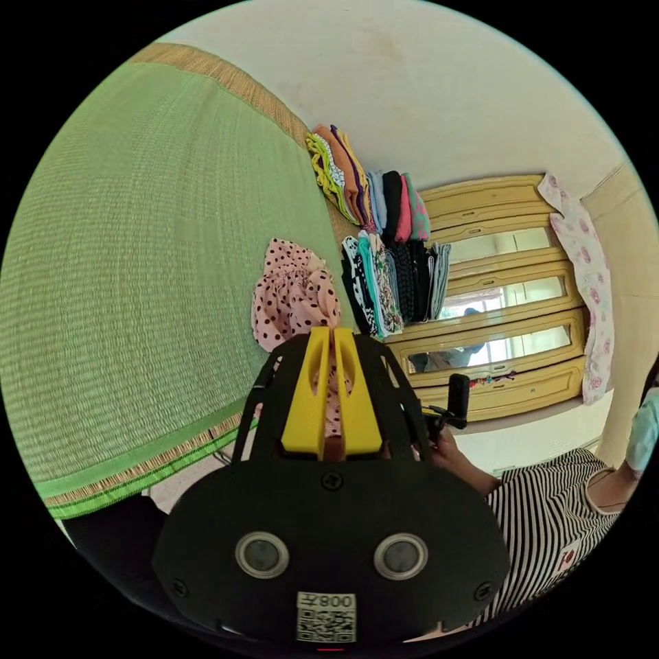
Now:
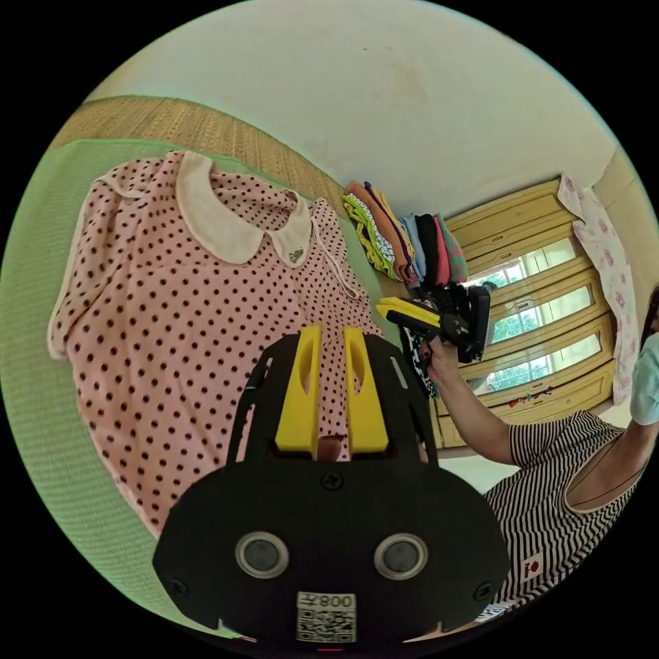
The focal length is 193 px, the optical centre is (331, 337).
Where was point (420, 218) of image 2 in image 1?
[387, 174]
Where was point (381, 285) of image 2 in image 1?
[330, 213]
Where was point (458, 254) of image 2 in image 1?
[422, 211]
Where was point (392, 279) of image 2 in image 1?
[344, 213]
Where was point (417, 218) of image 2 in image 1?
[384, 175]
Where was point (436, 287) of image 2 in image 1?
[396, 243]
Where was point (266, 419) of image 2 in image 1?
on the gripper
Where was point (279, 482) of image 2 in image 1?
on the gripper
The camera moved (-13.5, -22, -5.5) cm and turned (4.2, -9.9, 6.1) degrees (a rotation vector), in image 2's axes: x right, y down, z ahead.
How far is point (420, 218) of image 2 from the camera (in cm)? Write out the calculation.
Same point in image 1: (387, 174)
Lens distortion: too large to triangulate
Depth by eye ≈ 89.5 cm
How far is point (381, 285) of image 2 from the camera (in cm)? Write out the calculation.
Same point in image 1: (330, 213)
Lens distortion: too large to triangulate
Depth by eye ≈ 69.3 cm
